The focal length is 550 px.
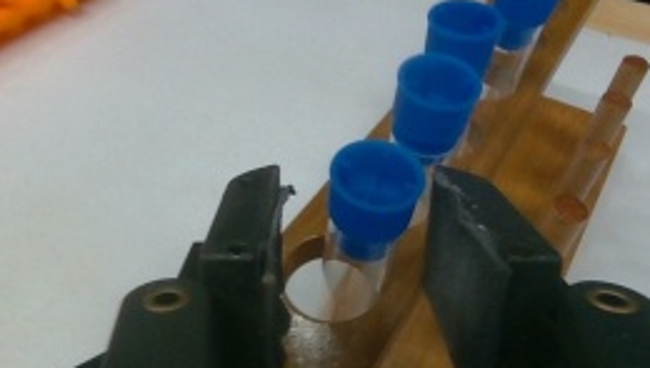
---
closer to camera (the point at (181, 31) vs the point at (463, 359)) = The point at (463, 359)
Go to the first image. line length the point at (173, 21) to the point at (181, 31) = 1.4 centimetres
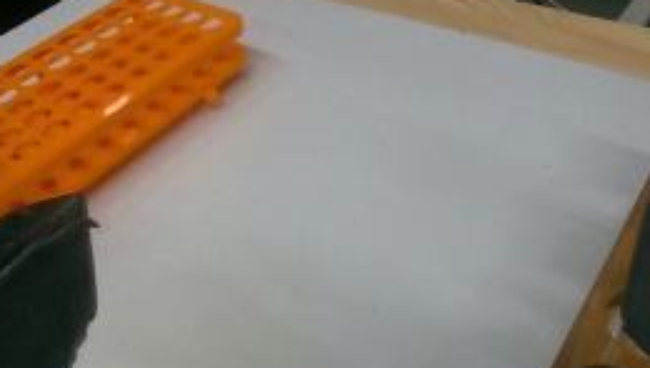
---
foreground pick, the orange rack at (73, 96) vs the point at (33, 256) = The point at (33, 256)
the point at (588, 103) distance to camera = 35.9 centimetres
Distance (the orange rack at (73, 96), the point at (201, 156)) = 9.3 centimetres
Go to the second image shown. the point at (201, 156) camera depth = 36.5 centimetres
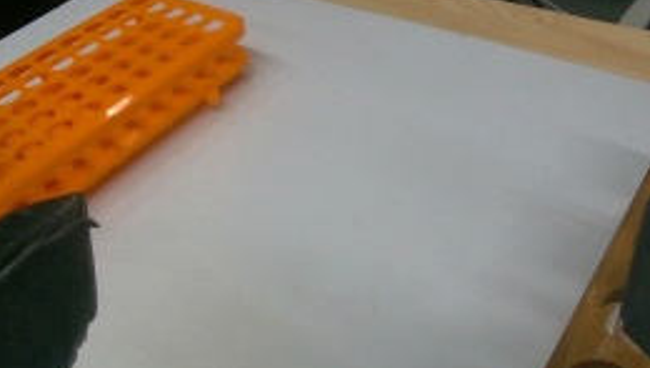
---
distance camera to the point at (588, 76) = 38.3 centimetres
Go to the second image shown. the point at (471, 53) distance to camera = 41.1 centimetres
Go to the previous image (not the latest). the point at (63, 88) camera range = 35.4 centimetres
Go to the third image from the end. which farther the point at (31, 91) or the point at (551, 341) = The point at (31, 91)
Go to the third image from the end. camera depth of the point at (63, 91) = 31.0 centimetres
